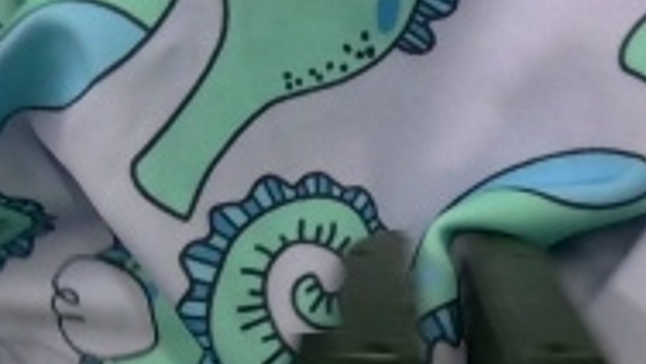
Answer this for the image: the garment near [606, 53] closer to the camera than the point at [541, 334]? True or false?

false

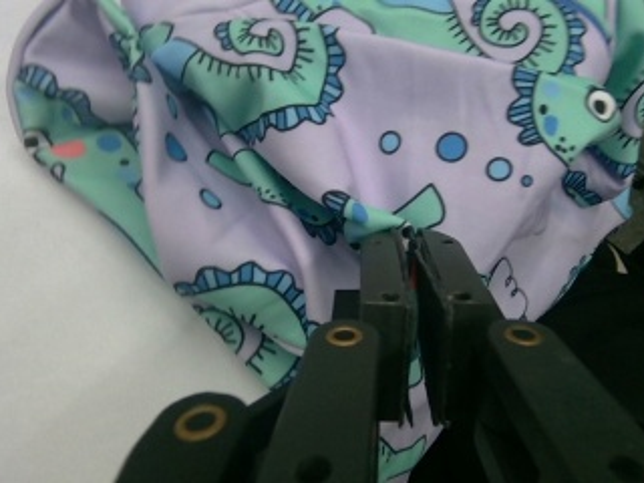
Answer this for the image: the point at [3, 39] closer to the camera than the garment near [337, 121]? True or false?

false

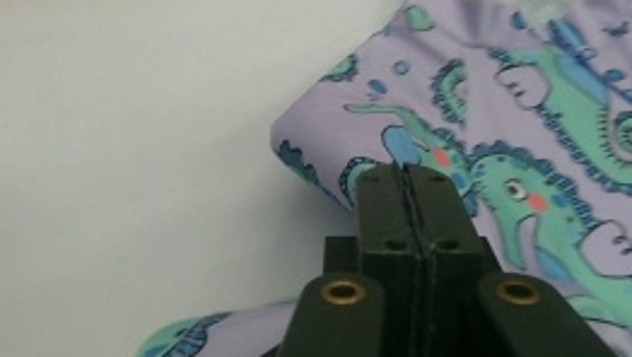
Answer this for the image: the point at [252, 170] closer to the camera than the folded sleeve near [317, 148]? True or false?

false

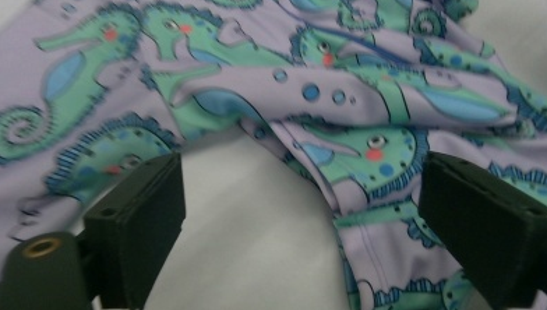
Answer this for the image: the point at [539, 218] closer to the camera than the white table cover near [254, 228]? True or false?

true

